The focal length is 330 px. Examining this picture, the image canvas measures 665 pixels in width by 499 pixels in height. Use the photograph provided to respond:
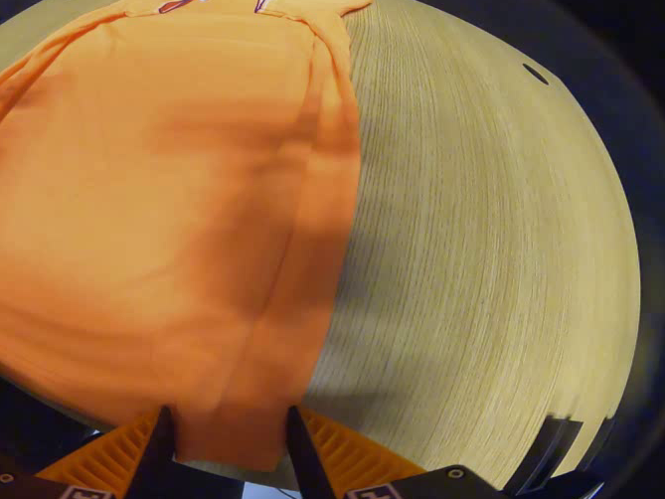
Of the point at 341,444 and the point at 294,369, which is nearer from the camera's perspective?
the point at 341,444

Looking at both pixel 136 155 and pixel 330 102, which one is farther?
pixel 330 102

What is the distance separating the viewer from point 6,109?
0.122m

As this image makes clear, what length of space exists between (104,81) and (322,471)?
0.277 m

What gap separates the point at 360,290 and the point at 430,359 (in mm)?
57

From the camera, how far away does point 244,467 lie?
0.380 ft

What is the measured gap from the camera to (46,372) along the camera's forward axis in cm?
9.6

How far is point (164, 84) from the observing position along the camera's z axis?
0.532ft

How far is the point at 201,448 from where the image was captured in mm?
112

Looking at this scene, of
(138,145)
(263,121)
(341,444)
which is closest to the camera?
(341,444)

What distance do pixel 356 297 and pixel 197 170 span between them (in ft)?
0.350

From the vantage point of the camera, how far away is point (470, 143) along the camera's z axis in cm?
21.9

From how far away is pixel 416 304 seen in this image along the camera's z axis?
160mm

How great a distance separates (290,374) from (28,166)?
0.204 metres

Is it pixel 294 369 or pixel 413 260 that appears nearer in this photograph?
pixel 294 369

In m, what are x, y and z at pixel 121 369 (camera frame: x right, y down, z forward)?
(-0.092, 0.062, 0.110)

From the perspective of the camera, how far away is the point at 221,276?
0.135m

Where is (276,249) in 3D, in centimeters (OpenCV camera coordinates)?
(-2.6, 0.0, 14.7)

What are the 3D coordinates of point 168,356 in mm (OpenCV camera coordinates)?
(-70, 54, 119)

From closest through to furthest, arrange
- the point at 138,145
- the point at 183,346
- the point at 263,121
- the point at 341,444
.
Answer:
the point at 341,444, the point at 183,346, the point at 138,145, the point at 263,121

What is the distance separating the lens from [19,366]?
3.58 inches

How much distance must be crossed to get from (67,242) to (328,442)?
161 mm

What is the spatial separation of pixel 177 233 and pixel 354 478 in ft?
0.449
